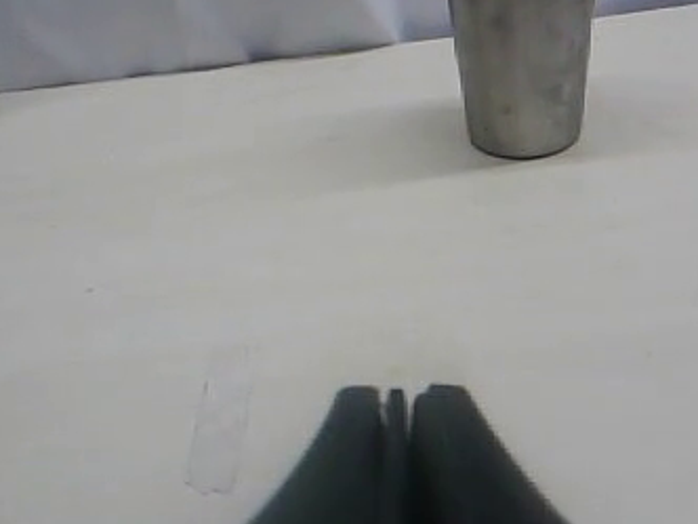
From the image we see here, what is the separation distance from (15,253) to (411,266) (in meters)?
0.205

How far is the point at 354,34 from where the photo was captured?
0.686 meters

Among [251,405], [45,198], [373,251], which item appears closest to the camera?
[251,405]

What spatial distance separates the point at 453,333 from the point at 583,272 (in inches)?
2.72

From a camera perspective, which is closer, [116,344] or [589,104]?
[116,344]

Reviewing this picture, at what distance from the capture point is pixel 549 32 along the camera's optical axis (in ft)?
1.633

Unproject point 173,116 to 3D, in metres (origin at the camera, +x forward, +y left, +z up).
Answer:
(0.646, 0.108, 0.090)

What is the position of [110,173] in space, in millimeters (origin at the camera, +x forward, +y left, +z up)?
(594, 134, 50)

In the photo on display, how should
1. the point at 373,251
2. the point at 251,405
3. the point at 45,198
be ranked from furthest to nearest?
the point at 45,198
the point at 373,251
the point at 251,405

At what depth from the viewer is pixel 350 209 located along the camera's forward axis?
52.4 cm

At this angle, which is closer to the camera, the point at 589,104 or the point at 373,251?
the point at 373,251

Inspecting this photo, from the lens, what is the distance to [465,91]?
546 millimetres

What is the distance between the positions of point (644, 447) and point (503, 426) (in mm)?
51

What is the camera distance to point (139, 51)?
69.1 cm

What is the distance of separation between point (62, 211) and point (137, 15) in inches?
6.82

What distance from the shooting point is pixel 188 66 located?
2.284 ft

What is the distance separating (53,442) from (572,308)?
0.705 ft

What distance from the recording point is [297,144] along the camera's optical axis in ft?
1.949

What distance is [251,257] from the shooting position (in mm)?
501

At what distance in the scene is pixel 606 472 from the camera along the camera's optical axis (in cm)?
35.5

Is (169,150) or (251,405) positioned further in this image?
(169,150)

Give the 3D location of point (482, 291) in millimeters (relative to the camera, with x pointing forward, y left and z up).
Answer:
(452, -59, -13)

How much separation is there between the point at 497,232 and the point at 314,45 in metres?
0.257
